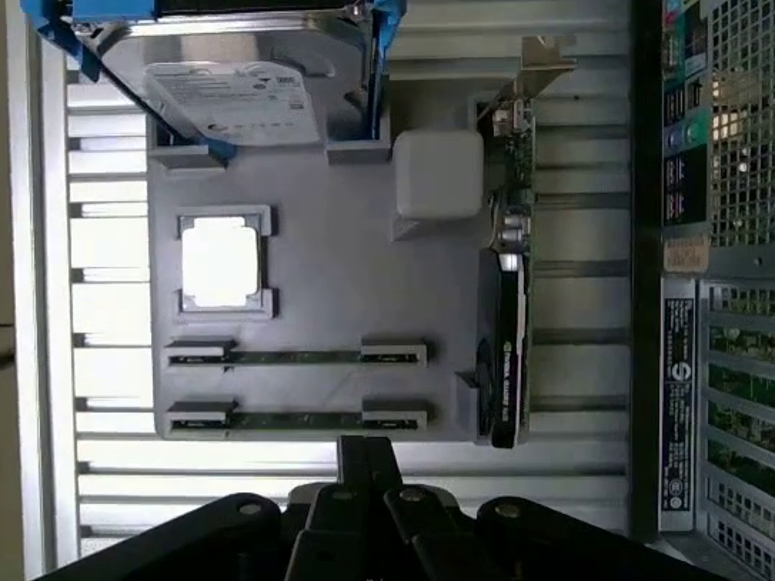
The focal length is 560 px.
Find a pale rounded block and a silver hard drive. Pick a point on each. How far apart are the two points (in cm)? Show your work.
Pale rounded block: at (440, 174), depth ≈ 18.3 cm
Silver hard drive: at (230, 94), depth ≈ 23.5 cm
Offset across the image ≈ 8.9 cm
Depth offset = 23.5 − 18.3 = 5.2 cm
Distance = √(offset across the image² + depth offset²) = √(8.9² + 5.2²) = 10.3 cm
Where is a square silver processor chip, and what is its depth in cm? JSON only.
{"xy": [219, 263], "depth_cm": 31.5}
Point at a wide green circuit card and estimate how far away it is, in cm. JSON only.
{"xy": [508, 303], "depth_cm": 24.8}
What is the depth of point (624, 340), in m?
0.33
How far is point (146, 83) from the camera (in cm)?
22.2
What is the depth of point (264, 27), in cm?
18.0
